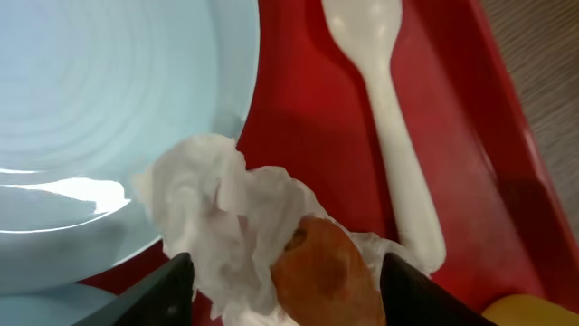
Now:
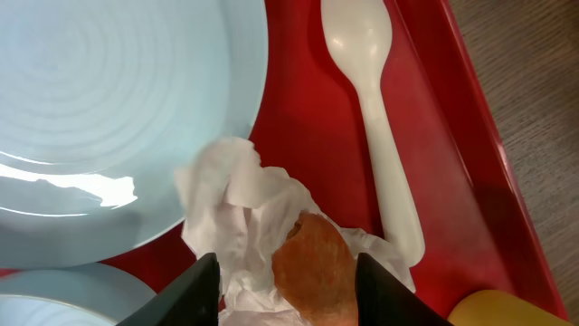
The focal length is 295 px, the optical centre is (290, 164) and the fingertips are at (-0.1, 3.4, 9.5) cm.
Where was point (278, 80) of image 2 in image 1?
[273, 69]
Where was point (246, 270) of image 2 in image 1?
[244, 286]
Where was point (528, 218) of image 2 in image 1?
[561, 211]
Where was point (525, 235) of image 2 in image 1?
[557, 230]
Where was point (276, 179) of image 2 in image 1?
[274, 182]
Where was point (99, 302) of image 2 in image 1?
out of view
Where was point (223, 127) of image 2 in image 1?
[212, 124]
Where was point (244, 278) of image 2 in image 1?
[242, 295]
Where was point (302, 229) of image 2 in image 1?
[308, 237]
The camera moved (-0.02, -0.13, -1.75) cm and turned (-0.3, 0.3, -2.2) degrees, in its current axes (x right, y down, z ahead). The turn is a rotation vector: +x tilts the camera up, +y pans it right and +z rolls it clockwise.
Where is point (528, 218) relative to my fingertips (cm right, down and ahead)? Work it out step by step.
Same point in image 1: (561, 211)
Lens distortion: small
Without the rotation = (561, 211) rotated by (0.3, -0.3, 2.2) degrees = (556, 219)
Parallax in x = 556 - 528 = 28 px
Pixels from centre = 556 - 290 = 266 px
Depth = (focal length * move right - pixels from centre * move ahead) / parallax = (295 * (-0.02) - 266 * (-1.75)) / 28 = (-5.9 - (-465.5)) / 28 = 459.6 / 28 = 16.4 cm
Right of the camera: about 13.5 cm
Down from the camera: about 3.1 cm
Offset = (right, down, depth) - fingertips = (13.5, 3.1, 16.4) - (-0.1, 3.4, 9.5) = (13.6, -0.3, 6.9) cm
Between the fingers? no
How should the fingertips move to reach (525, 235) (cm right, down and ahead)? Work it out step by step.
Same point in image 1: (557, 230)
Lens distortion: small
Without the rotation = (557, 230) rotated by (0.3, -0.3, 2.2) degrees = (551, 238)
Parallax in x = 551 - 525 = 26 px
Pixels from centre = 551 - 290 = 261 px
Depth = (focal length * move right - pixels from centre * move ahead) / parallax = (295 * (-0.02) - 261 * (-1.75)) / 26 = (-5.9 - (-456.75)) / 26 = 450.85 / 26 = 17.3 cm
Right of the camera: about 14.0 cm
Down from the camera: about 4.3 cm
Offset = (right, down, depth) - fingertips = (14.0, 4.3, 17.3) - (-0.1, 3.4, 9.5) = (14.1, 0.9, 7.8) cm
Between the fingers? no
